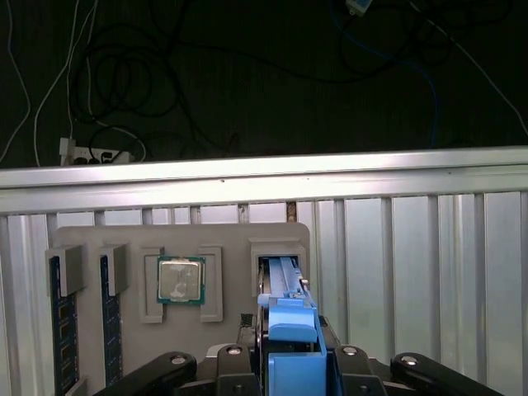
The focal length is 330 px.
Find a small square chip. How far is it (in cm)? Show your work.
Position in the image: (180, 274)
Opposite edges: (157, 280), (203, 280)
Size in pixels = 203 - 157 = 46 px
True size: about 3.5 cm
Distance = focal length * true size / size in pixels = 330 * 3.5 / 46 = 25.1 cm
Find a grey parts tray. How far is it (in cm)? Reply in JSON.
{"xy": [154, 329], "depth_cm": 26.5}
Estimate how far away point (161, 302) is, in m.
0.26
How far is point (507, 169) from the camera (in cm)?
27.7
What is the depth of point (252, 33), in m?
1.09
